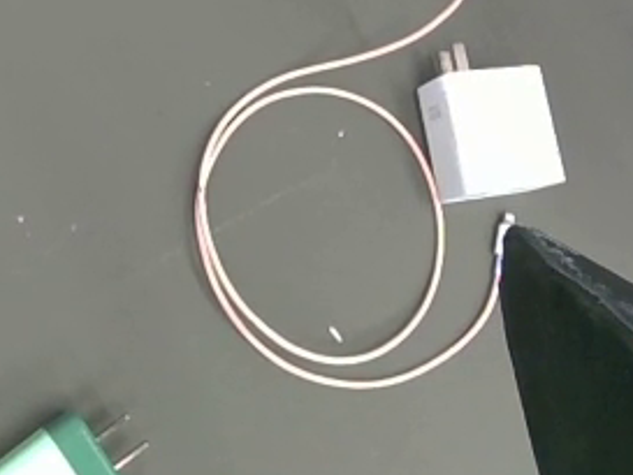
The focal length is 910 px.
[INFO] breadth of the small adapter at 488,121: 2.3 in
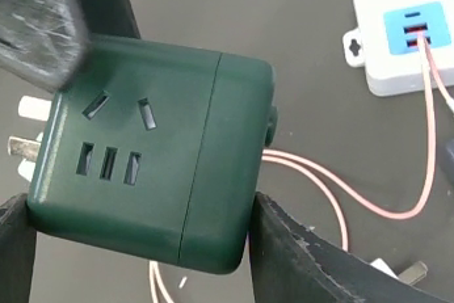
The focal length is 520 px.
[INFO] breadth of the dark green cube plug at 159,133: 2.2 in
